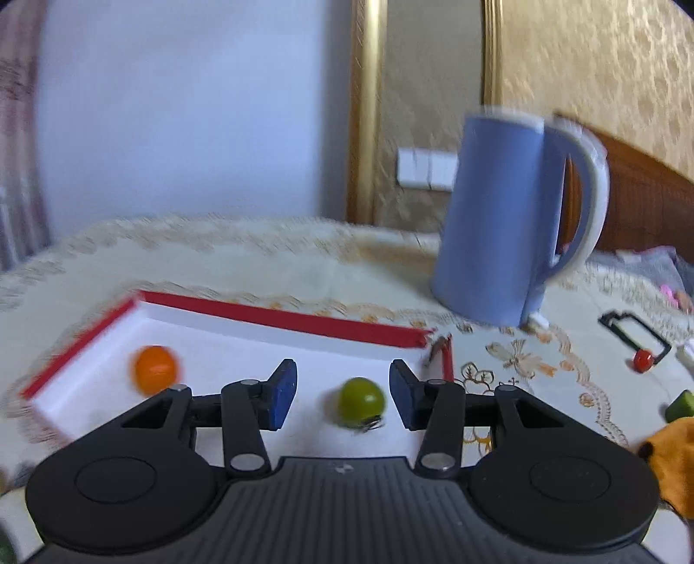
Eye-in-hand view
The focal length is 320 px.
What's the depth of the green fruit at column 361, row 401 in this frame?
204 mm
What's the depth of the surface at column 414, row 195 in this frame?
838 mm
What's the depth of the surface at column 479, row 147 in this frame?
291 mm
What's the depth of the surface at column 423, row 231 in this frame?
885 mm
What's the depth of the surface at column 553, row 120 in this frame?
759 mm
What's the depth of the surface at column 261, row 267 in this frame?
448 mm
